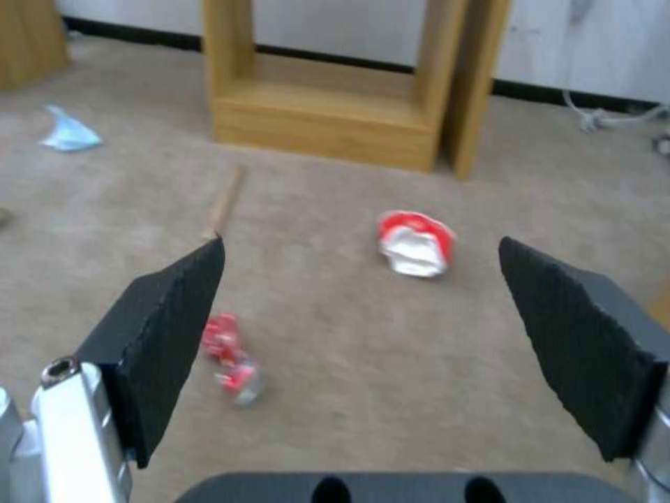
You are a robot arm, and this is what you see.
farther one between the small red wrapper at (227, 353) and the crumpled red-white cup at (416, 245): crumpled red-white cup
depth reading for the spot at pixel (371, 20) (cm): 136
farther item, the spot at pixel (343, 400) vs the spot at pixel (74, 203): spot at pixel (74, 203)
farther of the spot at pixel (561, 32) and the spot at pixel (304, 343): spot at pixel (561, 32)
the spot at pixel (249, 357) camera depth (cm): 50
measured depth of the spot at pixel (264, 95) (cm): 92
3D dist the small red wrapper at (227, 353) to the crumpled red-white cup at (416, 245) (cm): 36
